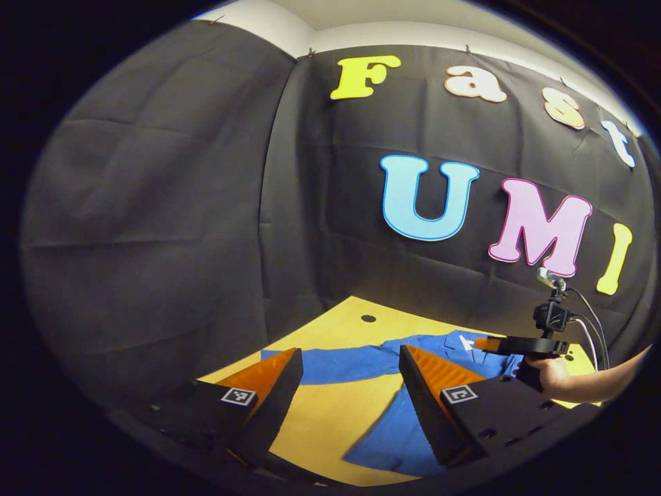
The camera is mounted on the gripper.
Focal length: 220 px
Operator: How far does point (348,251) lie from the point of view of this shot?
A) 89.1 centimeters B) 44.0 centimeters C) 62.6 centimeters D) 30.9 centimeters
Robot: A
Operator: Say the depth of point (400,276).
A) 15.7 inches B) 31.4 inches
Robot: B
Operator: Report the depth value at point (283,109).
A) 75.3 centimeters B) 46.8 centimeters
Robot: A
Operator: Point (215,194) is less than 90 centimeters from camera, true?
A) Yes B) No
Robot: A
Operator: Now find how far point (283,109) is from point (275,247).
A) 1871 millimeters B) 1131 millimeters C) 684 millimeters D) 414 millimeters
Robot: C
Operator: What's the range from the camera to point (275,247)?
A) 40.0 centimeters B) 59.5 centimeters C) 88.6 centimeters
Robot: C
